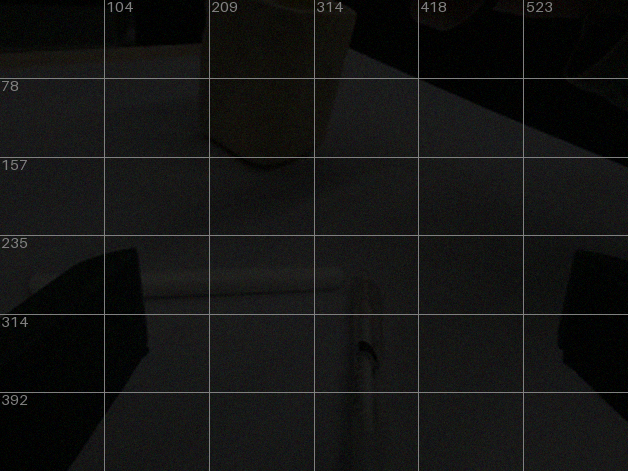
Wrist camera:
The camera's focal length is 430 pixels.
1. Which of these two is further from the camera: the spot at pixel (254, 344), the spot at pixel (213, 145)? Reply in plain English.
Depth comparison of the spot at pixel (254, 344) and the spot at pixel (213, 145): the farther is the spot at pixel (213, 145).
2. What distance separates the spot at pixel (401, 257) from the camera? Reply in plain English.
The estimated depth of the spot at pixel (401, 257) from the camera is 27.1cm.
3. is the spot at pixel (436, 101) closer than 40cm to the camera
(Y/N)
N
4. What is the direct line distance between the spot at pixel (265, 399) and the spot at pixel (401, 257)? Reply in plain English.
From the spot at pixel (265, 399) to the spot at pixel (401, 257) it is 13.4cm.
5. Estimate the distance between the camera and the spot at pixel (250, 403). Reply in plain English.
The distance from the camera to the spot at pixel (250, 403) is 17.1cm.
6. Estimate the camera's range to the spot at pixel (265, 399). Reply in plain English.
The photo places the spot at pixel (265, 399) at a depth of 17.4cm.
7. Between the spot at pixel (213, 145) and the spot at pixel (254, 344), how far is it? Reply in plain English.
Taking depth into account, the spot at pixel (254, 344) and the spot at pixel (213, 145) are 18.6cm apart.
